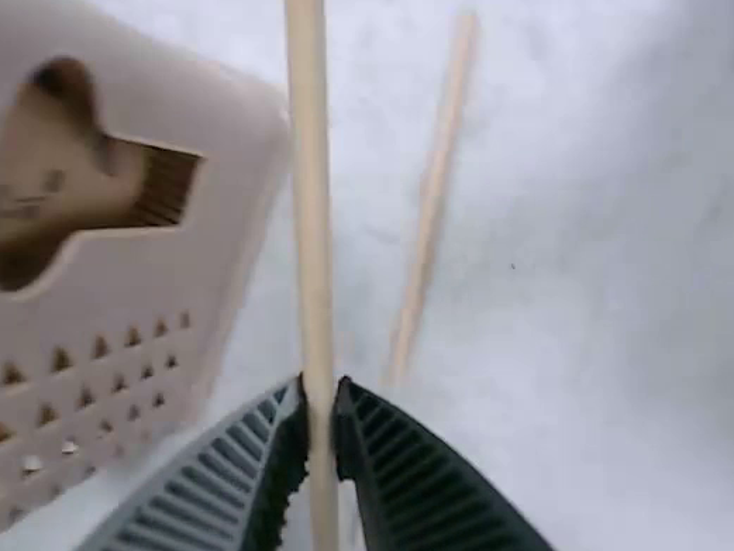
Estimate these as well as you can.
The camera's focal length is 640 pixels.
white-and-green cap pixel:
white-and-green cap not found
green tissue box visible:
no
